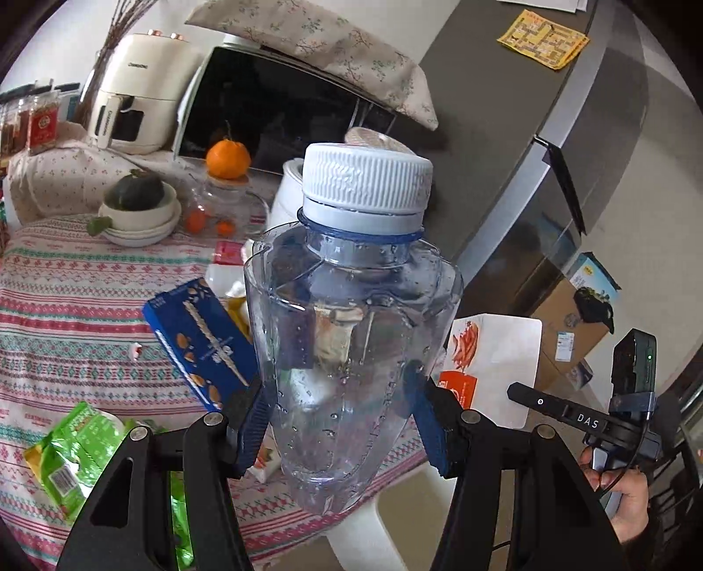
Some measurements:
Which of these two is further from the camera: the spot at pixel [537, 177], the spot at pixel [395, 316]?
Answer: the spot at pixel [537, 177]
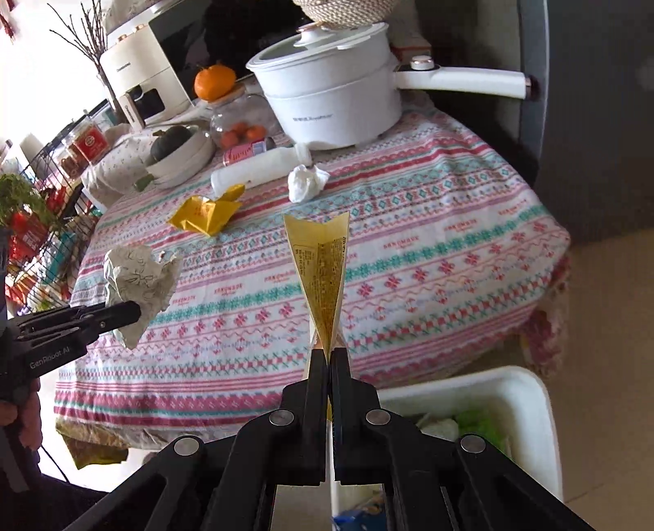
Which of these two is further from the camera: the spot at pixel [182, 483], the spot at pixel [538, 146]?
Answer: the spot at pixel [538, 146]
